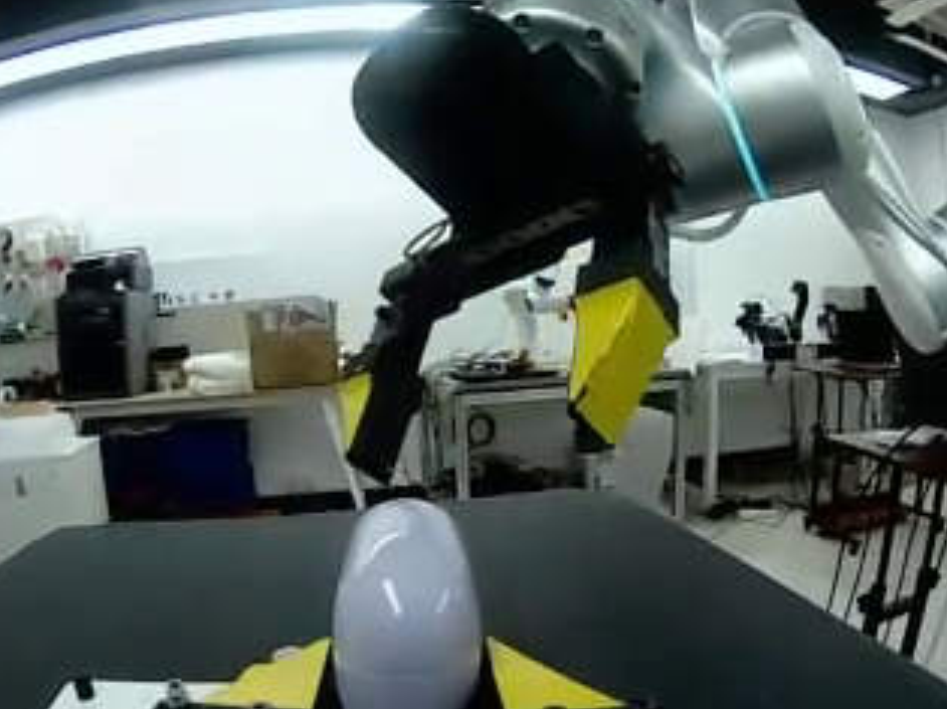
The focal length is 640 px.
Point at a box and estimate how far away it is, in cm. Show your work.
Position in the image: (291, 333)
Edges: (248, 346), (335, 338)
Apparent size = √((335 − 248)² + (346 − 338)²) = 87 px
True size ≈ 34.0 cm
Distance = focal length × true size / apparent size = 640 × 34.0 / 87 = 250.1 cm
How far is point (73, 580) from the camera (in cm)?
51.0
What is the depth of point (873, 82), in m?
2.80
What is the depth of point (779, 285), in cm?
322.0
